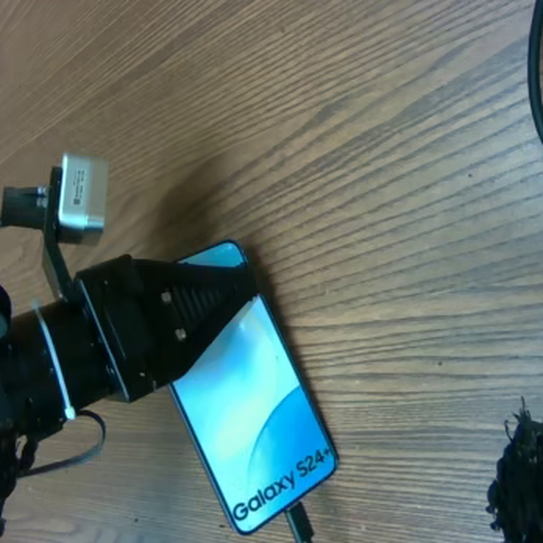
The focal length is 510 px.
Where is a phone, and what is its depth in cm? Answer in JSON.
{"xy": [245, 404], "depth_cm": 30.4}
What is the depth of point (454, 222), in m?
0.262
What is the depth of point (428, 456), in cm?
28.3
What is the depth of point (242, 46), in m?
0.329
